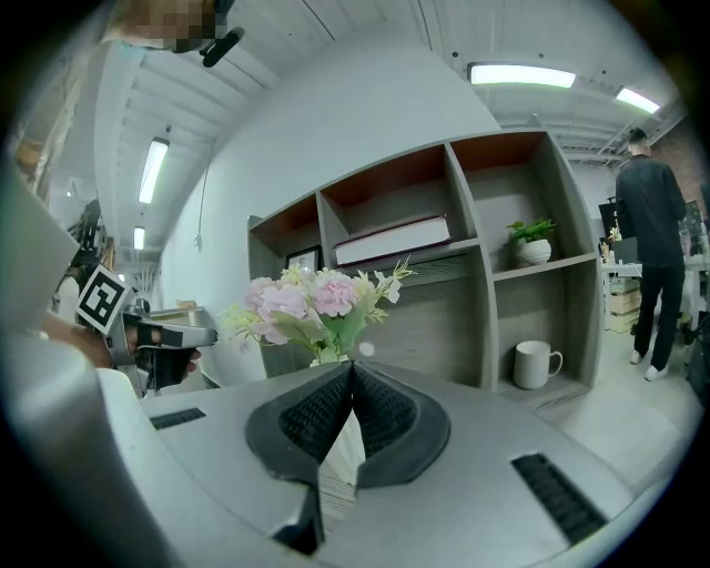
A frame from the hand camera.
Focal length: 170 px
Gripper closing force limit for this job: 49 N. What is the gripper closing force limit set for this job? The gripper closing force limit is 49 N.
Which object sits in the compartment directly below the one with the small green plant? A white mug sits in the compartment below the plant.
The point at pixel (315,302): less than 21 cm from camera? Return a boolean. True
For this image, is point (285,235) less than 100 cm away from the camera? Return a boolean. True
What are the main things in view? A shelf unit with a mug, a potted plant and a thick book, plus pink flowers, gripper jaws and a person in dark clothes.
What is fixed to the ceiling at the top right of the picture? Bright rectangular lights
Point (496,382) to the point at pixel (315,302), how far? Reply in plain English. The estimated distance from the point at pixel (315,302) to point (496,382) is 35.0 cm.
